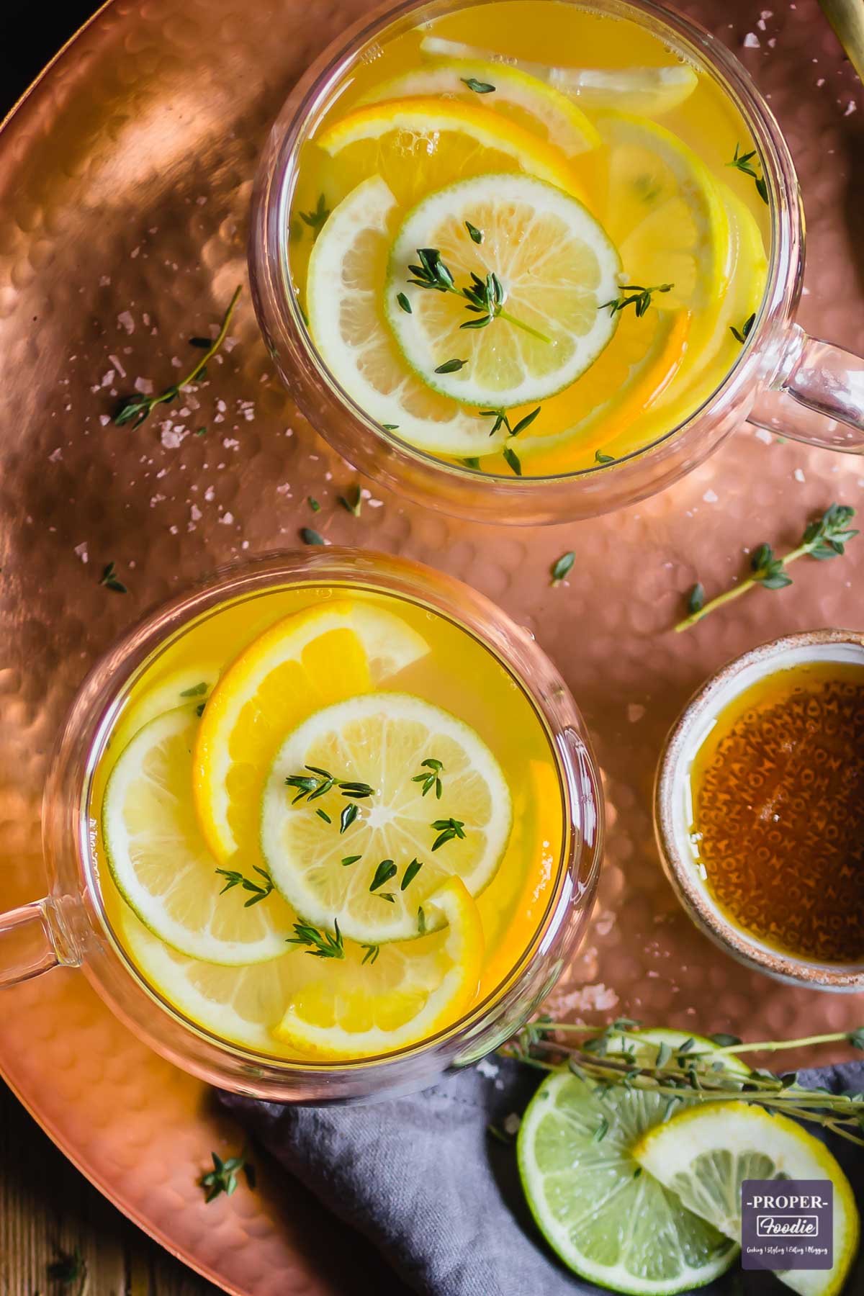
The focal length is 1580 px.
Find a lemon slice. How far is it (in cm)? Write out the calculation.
Position in the image: (371, 335)
Endpoints: (332, 215), (428, 448)
Size in the image = √((428 - 332)² + (448 - 215)²) = 252 px
Physical size ≈ 4.5 cm
Depth = focal length × physical size / size in the image = 1580 × 4.5 / 252 = 28.2 cm
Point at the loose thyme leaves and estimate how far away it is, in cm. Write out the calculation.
Position in the image: (171, 393)
Endpoints: (118, 427), (241, 291)
Size in the image = √((241 - 118)² + (427 - 291)²) = 183 px
Physical size ≈ 3.6 cm
Depth = focal length × physical size / size in the image = 1580 × 3.6 / 183 = 31.1 cm
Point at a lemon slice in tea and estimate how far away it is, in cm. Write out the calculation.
Position in the image: (384, 823)
Endpoints: (283, 893), (479, 738)
Size in the image = √((479 - 283)² + (893 - 738)²) = 250 px
Physical size ≈ 4.4 cm
Depth = focal length × physical size / size in the image = 1580 × 4.4 / 250 = 27.8 cm
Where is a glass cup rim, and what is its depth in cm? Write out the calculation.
Position in the image: (438, 604)
Endpoints: (139, 623), (562, 907)
Size in the image = √((562 - 139)² + (907 - 623)²) = 509 px
Physical size ≈ 9.5 cm
Depth = focal length × physical size / size in the image = 1580 × 9.5 / 509 = 29.5 cm
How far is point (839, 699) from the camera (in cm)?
31.9
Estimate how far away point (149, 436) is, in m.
0.315
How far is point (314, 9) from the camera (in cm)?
31.0
